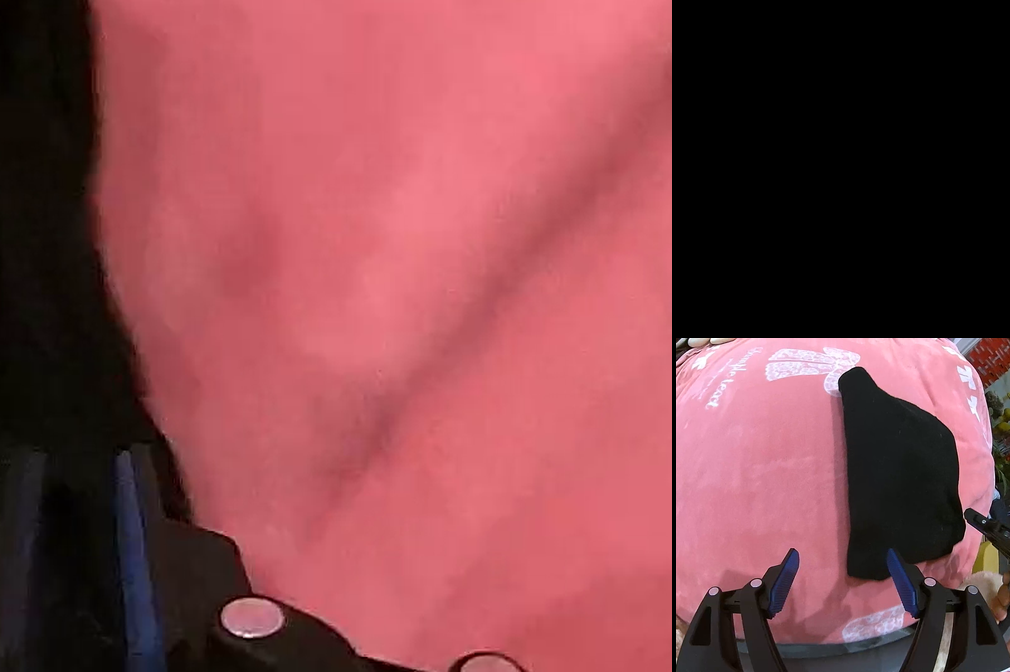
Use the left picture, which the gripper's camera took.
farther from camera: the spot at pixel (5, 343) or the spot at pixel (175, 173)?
spot at pixel (175, 173)
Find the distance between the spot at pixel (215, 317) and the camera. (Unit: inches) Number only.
7.3
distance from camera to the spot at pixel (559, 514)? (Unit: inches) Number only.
7.1
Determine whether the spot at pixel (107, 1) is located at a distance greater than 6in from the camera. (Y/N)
Y.
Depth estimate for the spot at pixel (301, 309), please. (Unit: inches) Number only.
7.4
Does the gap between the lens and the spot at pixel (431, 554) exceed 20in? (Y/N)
N.
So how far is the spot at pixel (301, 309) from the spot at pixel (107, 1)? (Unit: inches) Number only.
4.3
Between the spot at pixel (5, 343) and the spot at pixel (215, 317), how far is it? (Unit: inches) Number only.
2.1
